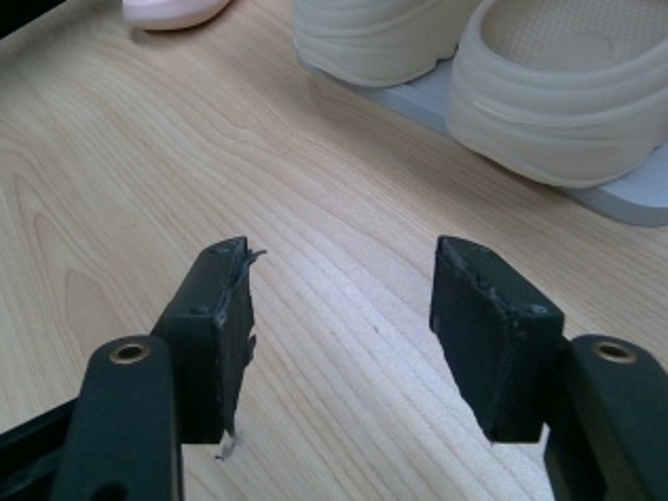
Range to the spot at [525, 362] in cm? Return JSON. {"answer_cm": 7.4}
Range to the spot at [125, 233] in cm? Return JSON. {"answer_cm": 24.7}
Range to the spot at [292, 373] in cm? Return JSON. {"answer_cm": 18.8}
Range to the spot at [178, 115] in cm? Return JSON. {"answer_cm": 29.7}
